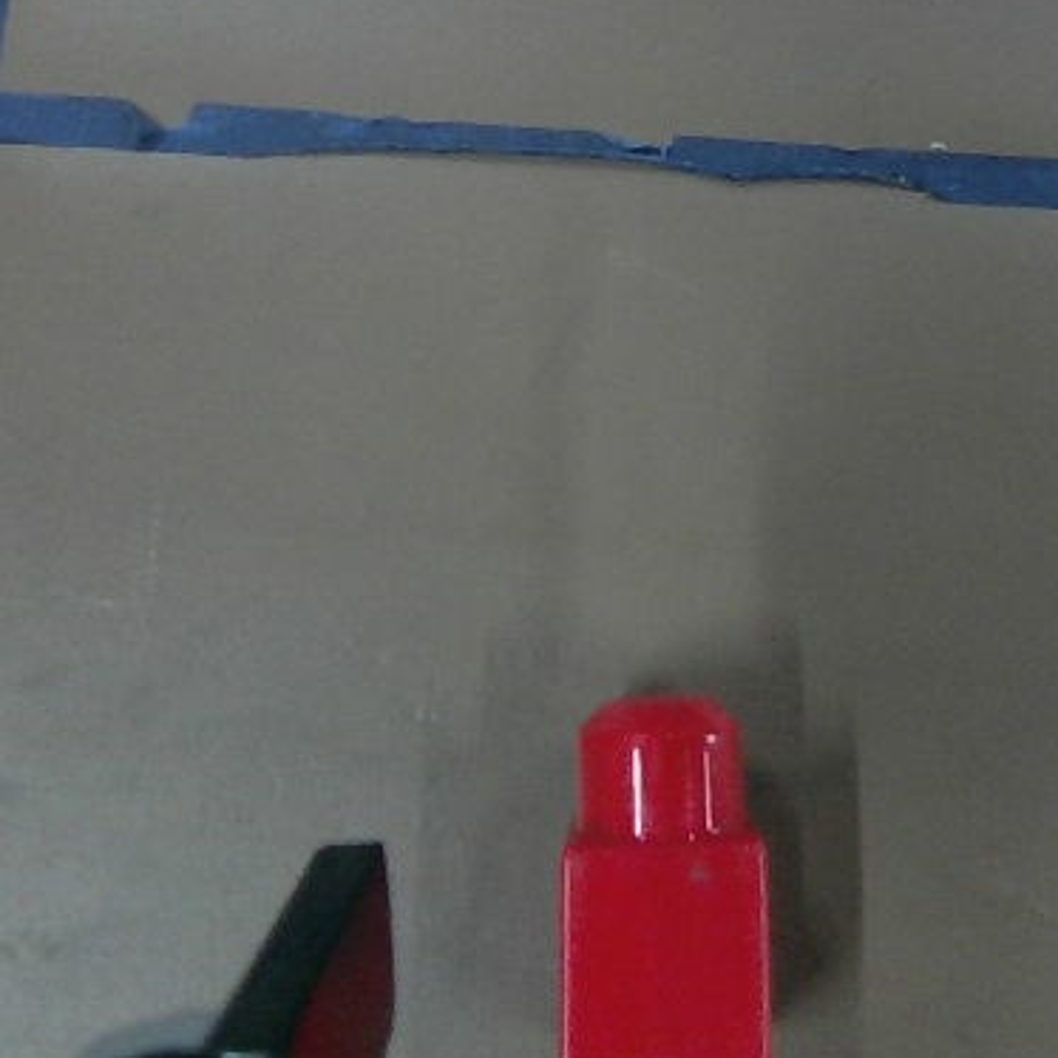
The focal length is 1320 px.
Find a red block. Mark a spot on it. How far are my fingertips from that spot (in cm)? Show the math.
Where the fingertips would meet: pixel (783, 866), depth ≈ 16.0 cm
Red block: pixel (665, 866), depth ≈ 20.1 cm
Forward = object depth - fingertip depth = 20.1 - 16.0 = 4.1 cm
Right of the fingertips ≈ -1.5 cm
Down from the fingertips ≈ 1.5 cm
Distance = sqrt(forward^2 + right^2 + down^2) = sqrt(4.1^2 + (-1.5)^2 + 1.5^2) = 4.6 cm
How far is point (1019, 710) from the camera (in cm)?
23.9
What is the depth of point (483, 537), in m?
0.240
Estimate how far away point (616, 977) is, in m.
0.199
